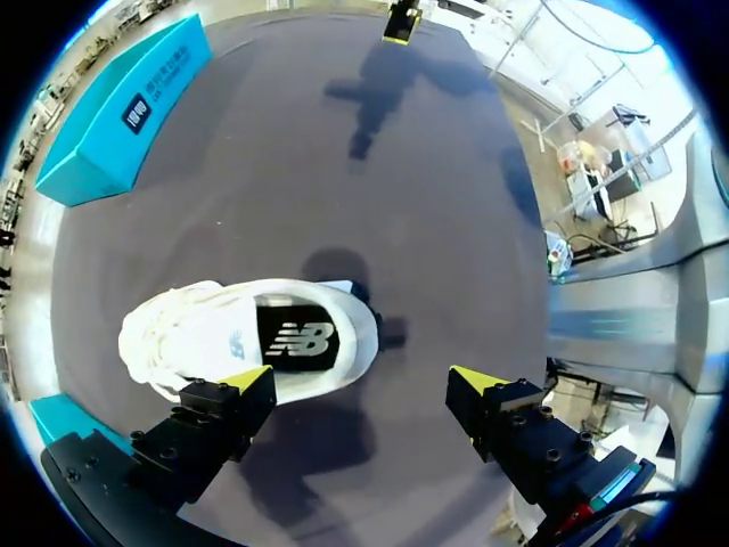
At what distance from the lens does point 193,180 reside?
239 mm

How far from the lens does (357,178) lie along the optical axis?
0.266m

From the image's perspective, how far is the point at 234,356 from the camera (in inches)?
5.79

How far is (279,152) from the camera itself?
25.8 cm

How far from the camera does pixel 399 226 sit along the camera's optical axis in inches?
10.41

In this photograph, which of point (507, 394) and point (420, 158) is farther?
point (420, 158)

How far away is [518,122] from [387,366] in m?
2.125

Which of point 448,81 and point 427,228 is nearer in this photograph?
point 427,228

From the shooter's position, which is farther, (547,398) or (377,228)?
(547,398)

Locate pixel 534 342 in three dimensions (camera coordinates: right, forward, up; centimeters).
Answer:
(24.6, 27.2, -9.0)

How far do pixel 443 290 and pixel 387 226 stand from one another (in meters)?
0.095

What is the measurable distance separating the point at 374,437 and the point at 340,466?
0.059 m

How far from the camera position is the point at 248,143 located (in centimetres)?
25.5

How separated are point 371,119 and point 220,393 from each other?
0.344m

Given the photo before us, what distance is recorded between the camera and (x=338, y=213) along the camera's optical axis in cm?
25.7

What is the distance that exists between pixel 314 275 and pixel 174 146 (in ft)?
1.012

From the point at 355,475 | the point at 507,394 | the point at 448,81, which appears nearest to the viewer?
the point at 507,394

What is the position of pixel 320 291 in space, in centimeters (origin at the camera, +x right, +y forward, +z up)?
(-2.9, 16.3, -0.8)

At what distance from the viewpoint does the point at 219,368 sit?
0.149 metres

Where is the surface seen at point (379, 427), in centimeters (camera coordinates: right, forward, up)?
(1.9, 23.3, -16.7)

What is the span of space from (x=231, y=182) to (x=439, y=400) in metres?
0.358

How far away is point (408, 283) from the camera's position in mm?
258

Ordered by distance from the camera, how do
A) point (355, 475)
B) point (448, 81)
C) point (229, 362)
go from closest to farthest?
point (229, 362), point (355, 475), point (448, 81)
